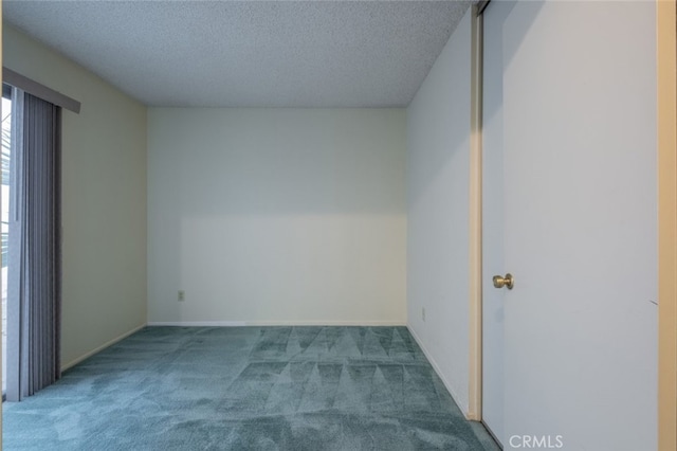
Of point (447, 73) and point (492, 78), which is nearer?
point (492, 78)

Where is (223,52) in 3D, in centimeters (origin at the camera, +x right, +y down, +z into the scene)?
(-84, -127, 242)

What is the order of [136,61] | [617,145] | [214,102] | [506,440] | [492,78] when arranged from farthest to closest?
[214,102], [136,61], [492,78], [506,440], [617,145]

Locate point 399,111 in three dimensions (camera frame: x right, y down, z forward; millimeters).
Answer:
(671, -1254, 3629)

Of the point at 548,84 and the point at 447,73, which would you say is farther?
the point at 447,73

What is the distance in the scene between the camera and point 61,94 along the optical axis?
7.89ft

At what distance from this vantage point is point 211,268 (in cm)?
365

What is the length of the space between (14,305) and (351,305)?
2746 mm

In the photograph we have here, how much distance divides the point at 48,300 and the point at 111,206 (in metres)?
1.03

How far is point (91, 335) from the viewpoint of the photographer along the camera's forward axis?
2828 millimetres

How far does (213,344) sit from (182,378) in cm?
67

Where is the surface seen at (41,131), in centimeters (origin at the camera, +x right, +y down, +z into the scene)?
(-205, -65, 227)

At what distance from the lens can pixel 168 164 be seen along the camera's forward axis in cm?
362

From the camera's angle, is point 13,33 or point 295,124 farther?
point 295,124

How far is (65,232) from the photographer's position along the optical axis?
100 inches

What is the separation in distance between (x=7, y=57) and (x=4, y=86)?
185mm

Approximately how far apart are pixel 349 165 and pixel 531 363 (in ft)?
9.21

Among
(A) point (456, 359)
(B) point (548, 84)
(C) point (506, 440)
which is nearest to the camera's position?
(B) point (548, 84)

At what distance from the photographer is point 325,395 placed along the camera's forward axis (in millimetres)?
2170

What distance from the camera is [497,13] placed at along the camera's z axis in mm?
1666

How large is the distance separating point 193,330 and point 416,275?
2.39m

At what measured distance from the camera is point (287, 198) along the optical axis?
366 centimetres

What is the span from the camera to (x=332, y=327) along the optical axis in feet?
11.7
